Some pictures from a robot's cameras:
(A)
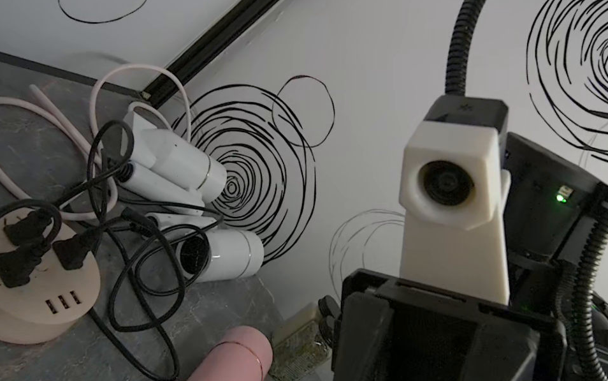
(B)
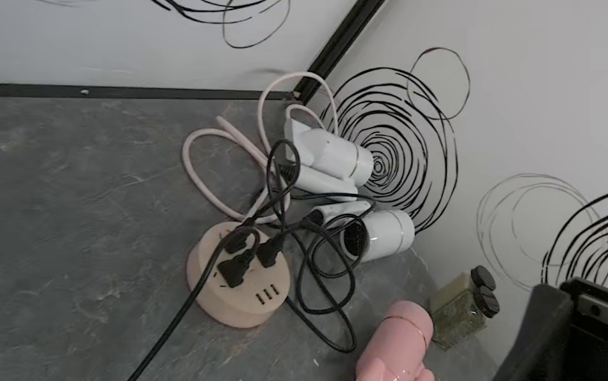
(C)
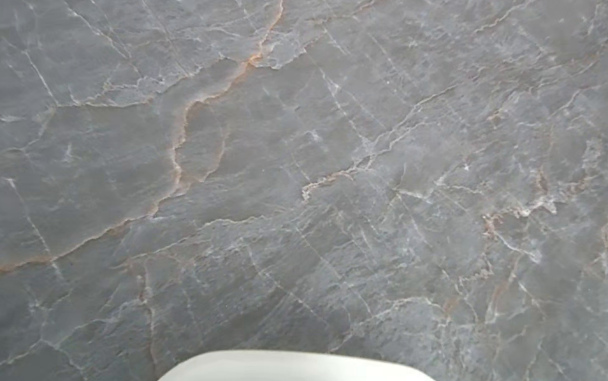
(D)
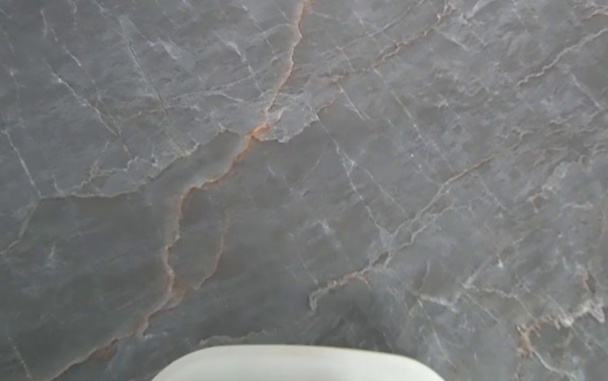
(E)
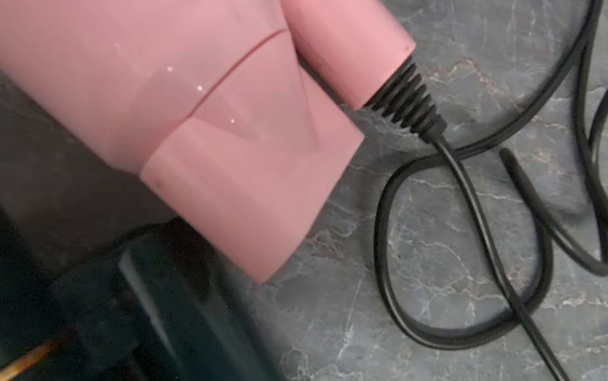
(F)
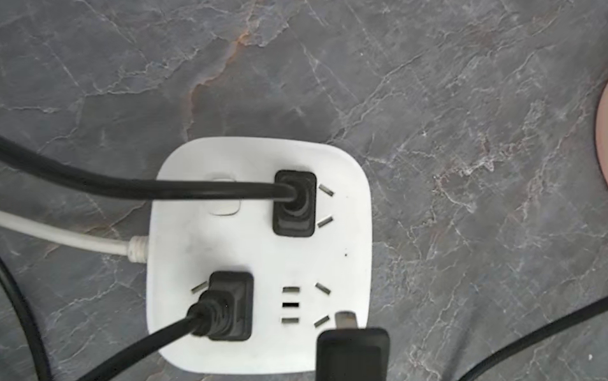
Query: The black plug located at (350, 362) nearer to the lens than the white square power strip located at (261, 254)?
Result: yep
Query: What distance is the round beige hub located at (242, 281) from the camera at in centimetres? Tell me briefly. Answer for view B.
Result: Estimated at 45.5 centimetres.
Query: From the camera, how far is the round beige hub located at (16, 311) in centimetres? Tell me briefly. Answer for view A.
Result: Maybe 35.5 centimetres.
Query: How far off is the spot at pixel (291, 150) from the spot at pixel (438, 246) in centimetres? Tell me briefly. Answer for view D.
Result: About 6.9 centimetres apart.
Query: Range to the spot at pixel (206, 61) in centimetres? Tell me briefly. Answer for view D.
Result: 18.8 centimetres, roughly.
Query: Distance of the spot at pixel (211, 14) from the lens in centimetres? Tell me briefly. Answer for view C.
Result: 21.3 centimetres, roughly.
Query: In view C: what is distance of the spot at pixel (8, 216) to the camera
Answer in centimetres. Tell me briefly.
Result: Somewhere near 17.1 centimetres.
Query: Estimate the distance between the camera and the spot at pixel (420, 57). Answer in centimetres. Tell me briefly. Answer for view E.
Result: Depth: 18.0 centimetres.
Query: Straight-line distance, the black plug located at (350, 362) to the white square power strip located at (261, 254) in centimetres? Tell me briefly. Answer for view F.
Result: 9.8 centimetres
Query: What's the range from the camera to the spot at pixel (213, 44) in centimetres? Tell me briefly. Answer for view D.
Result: 19.1 centimetres, roughly.
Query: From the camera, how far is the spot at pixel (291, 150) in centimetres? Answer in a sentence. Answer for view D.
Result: I'd estimate 17.5 centimetres.
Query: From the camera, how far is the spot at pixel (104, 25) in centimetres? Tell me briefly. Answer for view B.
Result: Approximately 53.1 centimetres.
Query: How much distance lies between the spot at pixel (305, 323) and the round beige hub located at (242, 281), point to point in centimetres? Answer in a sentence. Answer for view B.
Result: I get 10.4 centimetres.
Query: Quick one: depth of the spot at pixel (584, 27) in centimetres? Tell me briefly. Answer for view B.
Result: Depth: 59.6 centimetres.
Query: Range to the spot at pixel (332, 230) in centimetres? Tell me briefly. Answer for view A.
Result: 75.8 centimetres or so.
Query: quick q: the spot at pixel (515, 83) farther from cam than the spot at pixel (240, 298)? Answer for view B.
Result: yep
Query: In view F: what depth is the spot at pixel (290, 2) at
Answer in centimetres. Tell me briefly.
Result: 23.5 centimetres or so.
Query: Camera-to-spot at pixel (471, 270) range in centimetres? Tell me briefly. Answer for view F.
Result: 22.7 centimetres or so.
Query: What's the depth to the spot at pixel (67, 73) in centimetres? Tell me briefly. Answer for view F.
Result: 22.9 centimetres, roughly.
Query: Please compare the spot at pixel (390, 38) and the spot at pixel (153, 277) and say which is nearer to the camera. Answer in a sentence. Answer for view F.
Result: The spot at pixel (153, 277) is closer.
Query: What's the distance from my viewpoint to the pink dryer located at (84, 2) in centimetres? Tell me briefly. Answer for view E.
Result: Somewhere near 9.8 centimetres.
